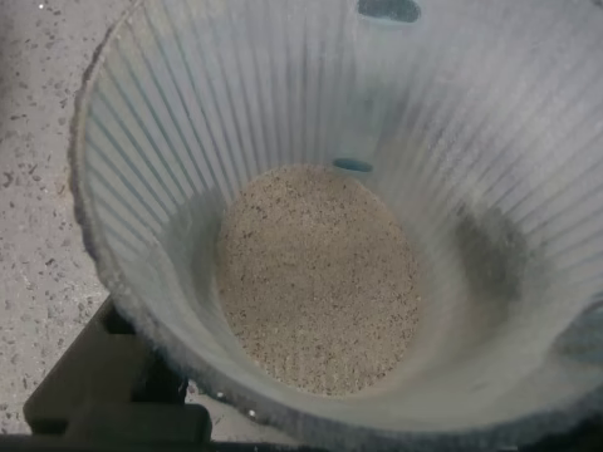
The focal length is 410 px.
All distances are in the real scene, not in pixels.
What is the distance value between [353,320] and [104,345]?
95 millimetres

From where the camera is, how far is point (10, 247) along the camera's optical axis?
168 millimetres

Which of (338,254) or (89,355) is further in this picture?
(338,254)

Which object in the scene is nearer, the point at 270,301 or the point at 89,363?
the point at 89,363

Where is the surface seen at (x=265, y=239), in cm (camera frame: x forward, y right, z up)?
(16.3, -1.4, -0.5)

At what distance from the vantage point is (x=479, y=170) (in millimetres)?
126

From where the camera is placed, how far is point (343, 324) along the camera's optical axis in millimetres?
152

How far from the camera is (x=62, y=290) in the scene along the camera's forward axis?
0.532 feet

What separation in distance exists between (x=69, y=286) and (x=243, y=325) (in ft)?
0.240

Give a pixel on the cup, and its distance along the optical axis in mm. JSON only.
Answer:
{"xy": [395, 188], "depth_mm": 158}

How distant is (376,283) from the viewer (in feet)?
0.515

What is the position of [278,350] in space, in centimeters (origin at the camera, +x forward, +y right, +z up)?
(14.9, -0.9, -4.6)

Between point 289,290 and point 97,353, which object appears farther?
point 289,290

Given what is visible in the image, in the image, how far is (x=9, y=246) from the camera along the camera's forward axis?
16.8 centimetres

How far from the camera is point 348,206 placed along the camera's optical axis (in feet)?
0.547

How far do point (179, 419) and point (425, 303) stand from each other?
0.108 meters

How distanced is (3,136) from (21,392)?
11.3 cm

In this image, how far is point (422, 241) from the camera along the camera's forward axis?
154mm
